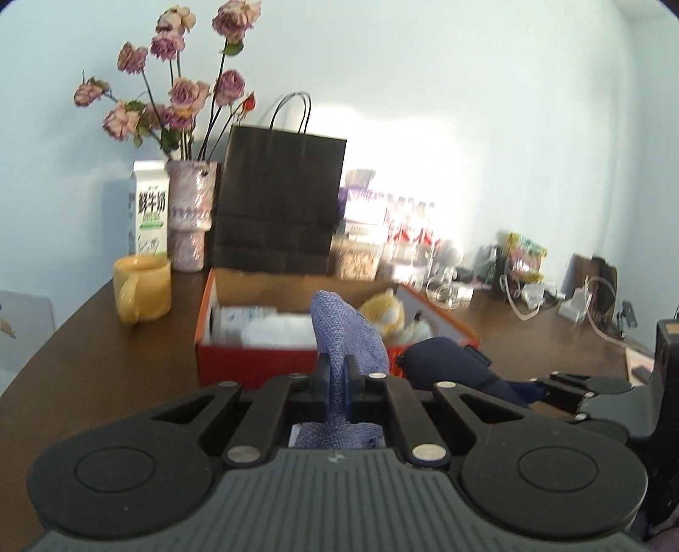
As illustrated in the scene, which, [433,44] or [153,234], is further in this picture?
[433,44]

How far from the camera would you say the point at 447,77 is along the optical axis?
725mm

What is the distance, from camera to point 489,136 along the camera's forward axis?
0.813 metres

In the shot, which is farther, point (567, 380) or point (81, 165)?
point (81, 165)

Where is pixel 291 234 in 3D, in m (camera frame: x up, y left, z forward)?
(0.105, 0.097, 0.666)

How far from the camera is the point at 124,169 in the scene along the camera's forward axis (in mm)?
619

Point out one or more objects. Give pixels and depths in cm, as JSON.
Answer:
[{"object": "worktop", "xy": [106, 365], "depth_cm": 29.0}, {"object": "purple pouch", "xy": [346, 336], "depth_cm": 15.5}]

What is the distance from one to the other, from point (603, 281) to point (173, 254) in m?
1.568

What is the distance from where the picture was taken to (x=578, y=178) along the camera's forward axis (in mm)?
951

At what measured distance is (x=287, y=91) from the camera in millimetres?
658

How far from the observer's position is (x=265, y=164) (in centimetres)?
61.5

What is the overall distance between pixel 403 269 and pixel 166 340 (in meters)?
0.535

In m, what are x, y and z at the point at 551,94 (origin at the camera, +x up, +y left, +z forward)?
(0.700, -0.793, 0.811)

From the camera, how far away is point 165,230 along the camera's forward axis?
568 millimetres

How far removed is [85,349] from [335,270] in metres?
0.538

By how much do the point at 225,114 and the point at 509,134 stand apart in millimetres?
837

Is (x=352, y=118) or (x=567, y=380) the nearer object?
(x=567, y=380)

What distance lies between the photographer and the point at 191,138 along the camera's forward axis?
1.728 feet
